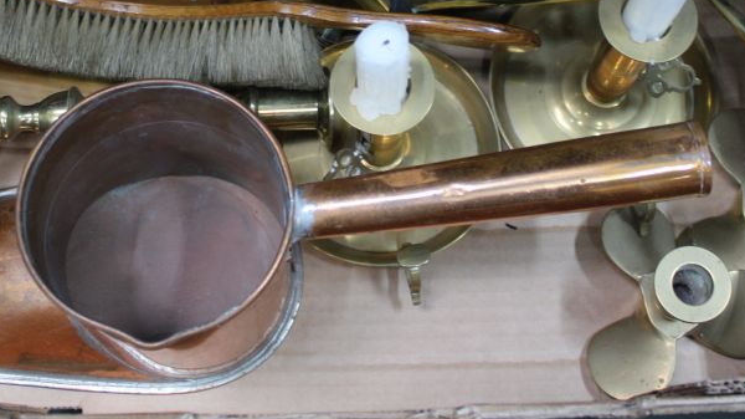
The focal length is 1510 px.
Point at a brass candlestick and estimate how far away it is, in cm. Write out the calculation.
Pixel: (599, 71)
Opposite edges: (492, 86), (708, 56)
Size in pixels = √((708 - 492)² + (86 - 56)²) = 218 px
True size ≈ 10.6 cm
Distance from the camera = focal length × true size / size in pixels = 1510 × 10.6 / 218 = 73.4 cm
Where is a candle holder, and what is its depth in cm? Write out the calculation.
Pixel: (395, 146)
Opposite edges: (353, 262), (432, 51)
Size in pixels = √((432 - 353)² + (262 - 51)²) = 225 px
True size ≈ 10.7 cm
Distance from the camera = focal length × true size / size in pixels = 1510 × 10.7 / 225 = 71.8 cm
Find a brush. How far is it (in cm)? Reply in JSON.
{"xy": [163, 32], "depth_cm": 73.9}
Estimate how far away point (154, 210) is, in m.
0.710
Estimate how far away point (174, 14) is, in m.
0.734
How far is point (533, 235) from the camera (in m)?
0.735
